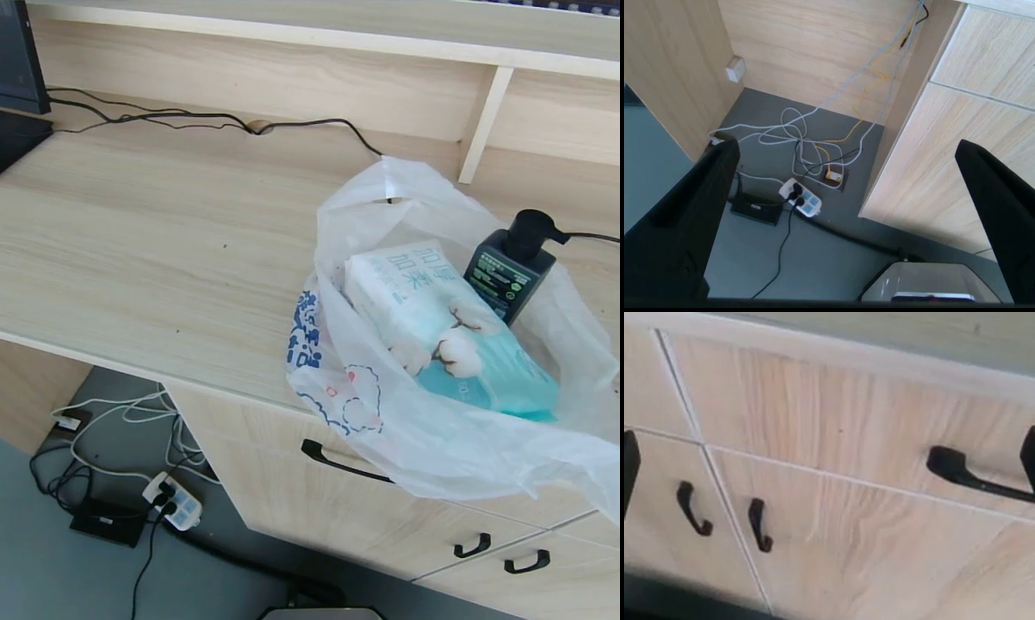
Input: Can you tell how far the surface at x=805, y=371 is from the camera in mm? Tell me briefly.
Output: Approximately 249 mm.
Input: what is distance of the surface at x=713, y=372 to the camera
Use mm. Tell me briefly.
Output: 267 mm from the camera.
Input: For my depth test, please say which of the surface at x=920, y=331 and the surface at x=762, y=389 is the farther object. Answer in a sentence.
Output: The farther one is the surface at x=762, y=389.
